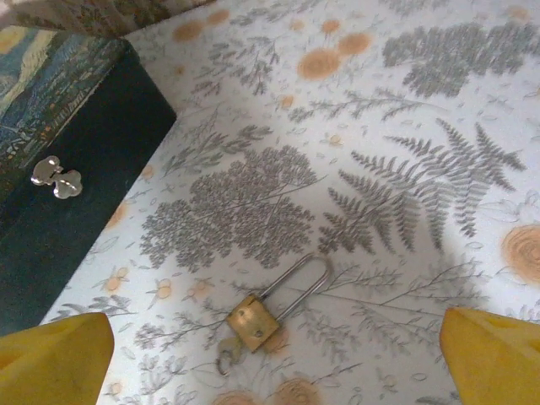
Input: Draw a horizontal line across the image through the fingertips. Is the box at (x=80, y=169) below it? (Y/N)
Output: N.
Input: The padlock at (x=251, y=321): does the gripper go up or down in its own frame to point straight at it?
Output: It's down.
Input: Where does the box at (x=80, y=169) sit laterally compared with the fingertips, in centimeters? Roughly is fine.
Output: Roughly 15 cm to the left.
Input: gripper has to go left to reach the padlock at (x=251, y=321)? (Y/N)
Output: Y
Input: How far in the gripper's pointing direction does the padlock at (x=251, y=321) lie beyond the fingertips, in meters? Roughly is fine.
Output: 0.09 m in the pointing direction.
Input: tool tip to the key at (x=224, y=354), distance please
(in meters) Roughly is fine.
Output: 0.15 m away.
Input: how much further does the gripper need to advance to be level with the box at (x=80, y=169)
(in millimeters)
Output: 172 mm forward.
